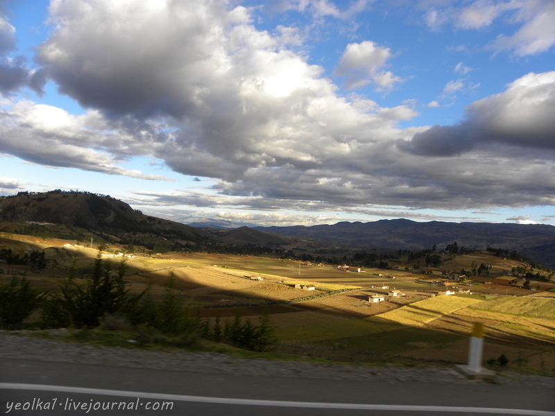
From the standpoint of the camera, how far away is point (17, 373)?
5703 millimetres

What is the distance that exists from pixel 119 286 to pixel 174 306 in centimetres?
235

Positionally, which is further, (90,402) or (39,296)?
(39,296)

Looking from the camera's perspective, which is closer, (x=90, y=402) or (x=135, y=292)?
(x=90, y=402)

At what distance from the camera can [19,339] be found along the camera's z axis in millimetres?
8828

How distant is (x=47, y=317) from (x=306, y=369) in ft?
40.5

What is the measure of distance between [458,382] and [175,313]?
11.7 meters

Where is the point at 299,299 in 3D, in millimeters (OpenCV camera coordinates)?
(4149, 17321, 71688)

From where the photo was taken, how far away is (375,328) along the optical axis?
48031mm

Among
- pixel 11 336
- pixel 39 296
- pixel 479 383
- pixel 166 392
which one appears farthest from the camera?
pixel 39 296

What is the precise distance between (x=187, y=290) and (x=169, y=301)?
6160 centimetres

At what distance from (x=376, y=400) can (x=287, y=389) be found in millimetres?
1305

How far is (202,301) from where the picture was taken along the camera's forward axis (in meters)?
63.0

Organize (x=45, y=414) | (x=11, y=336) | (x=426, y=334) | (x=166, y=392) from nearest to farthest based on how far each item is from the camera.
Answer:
1. (x=45, y=414)
2. (x=166, y=392)
3. (x=11, y=336)
4. (x=426, y=334)

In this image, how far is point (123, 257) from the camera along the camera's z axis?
16.7 metres

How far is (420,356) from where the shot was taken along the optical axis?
31.4 meters

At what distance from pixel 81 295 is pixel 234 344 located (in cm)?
635

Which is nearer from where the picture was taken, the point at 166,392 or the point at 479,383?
the point at 166,392

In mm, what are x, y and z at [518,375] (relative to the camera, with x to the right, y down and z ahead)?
(4991, 3468, 7816)

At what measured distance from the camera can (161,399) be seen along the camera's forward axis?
197 inches

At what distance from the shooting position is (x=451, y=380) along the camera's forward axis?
695 cm

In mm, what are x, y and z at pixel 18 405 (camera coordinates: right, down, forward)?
(-3086, 2359, 4496)

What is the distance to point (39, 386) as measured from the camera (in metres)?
5.12
